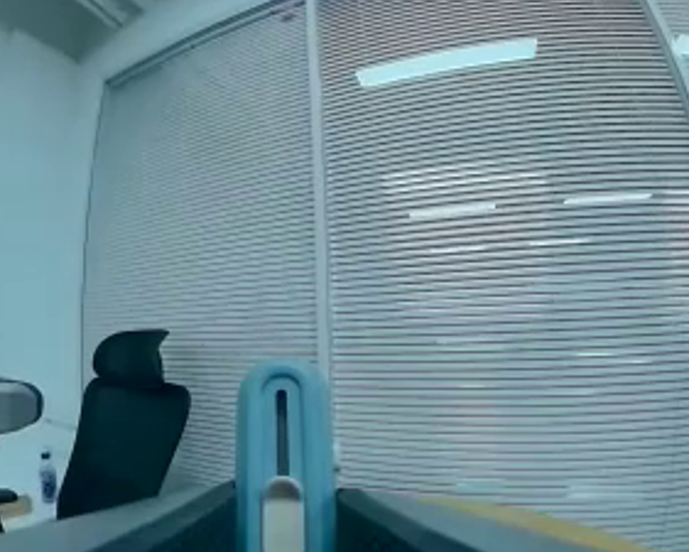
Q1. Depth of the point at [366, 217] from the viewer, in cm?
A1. 105.7 centimeters

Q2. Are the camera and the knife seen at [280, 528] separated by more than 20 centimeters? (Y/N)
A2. N

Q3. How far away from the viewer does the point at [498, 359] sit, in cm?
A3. 89.8 centimeters

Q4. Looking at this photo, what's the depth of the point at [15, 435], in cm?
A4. 116.2 centimeters

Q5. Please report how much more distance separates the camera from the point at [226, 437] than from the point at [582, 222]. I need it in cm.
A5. 20.6 centimeters

